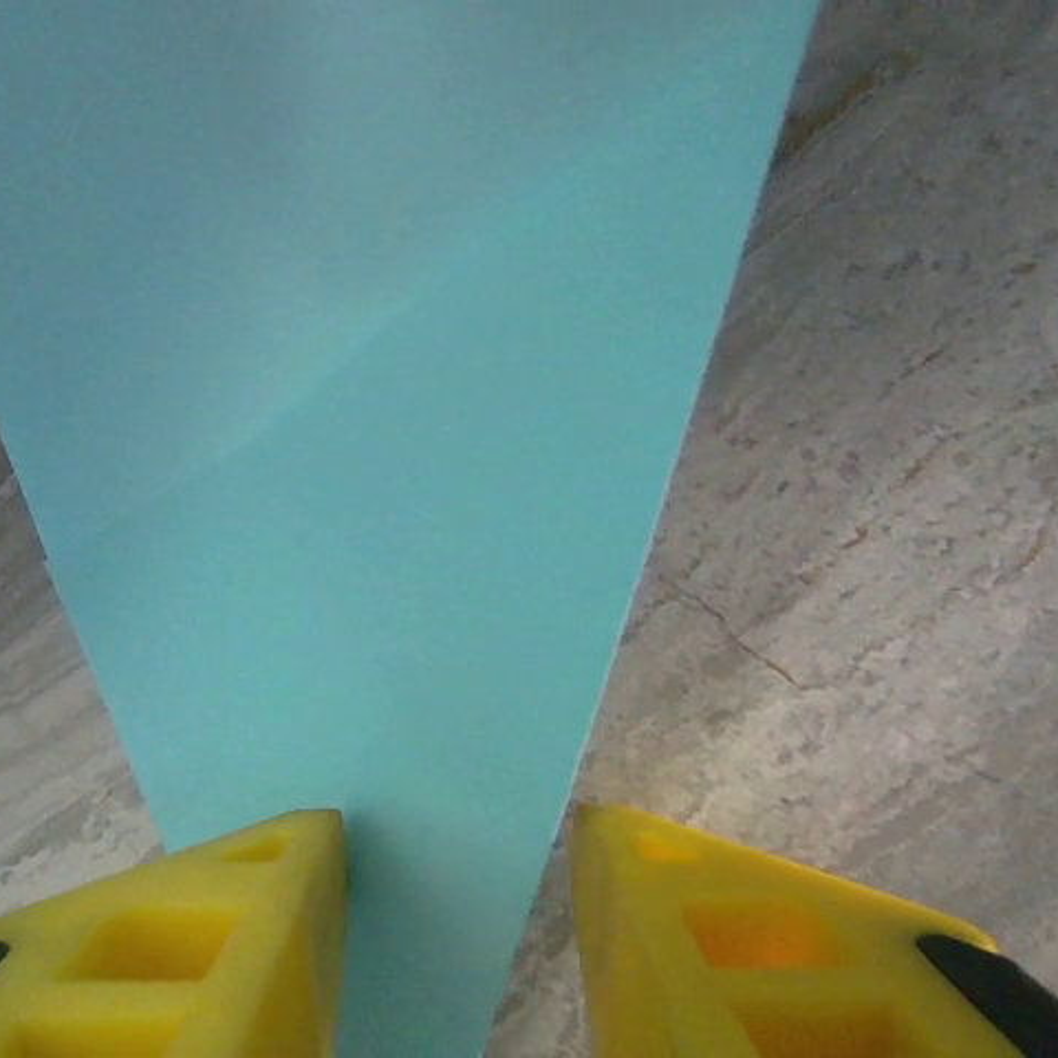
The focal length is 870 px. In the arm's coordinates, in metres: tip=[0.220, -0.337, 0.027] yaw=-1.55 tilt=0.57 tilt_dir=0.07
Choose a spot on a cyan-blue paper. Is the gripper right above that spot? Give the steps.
Cyan-blue paper: at (331, 296)
Spot straight below the gripper: (457, 838)
Gap right in the image ≈ -0.016 m
Gap up in the image ≈ 0.065 m
Image right, in the arm's axes = (cos(yaw), sin(yaw)) = (cos(-1.55), sin(-1.55)) = (0.021, -1.000)
Image up, in the arm's axes = (-sin(yaw), cos(yaw)) = (1.000, 0.021)
Move = gap right × image right + gap up × image up = -0.016 × (0.021, -1.000) + 0.065 × (1.000, 0.021) = (0.065, 0.017) m
Target = tip + move = (0.220, -0.337) + (0.065, 0.017) = (0.285, -0.320) m
Distance to move = √(0.065² + 0.017²) = 0.067 m
Lined up (within 0.02 m)? 0.067 ≥ 0.02, so no
